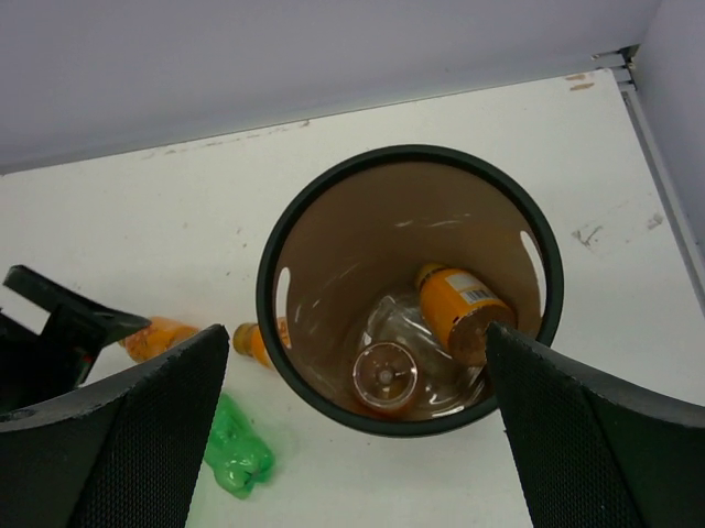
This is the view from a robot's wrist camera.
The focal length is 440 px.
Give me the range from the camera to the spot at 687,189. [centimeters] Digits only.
52.2
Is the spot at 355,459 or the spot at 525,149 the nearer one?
spot at 355,459
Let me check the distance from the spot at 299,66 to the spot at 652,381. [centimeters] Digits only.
59.8
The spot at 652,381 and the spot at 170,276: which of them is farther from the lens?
spot at 170,276
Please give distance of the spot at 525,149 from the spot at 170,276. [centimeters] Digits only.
52.0
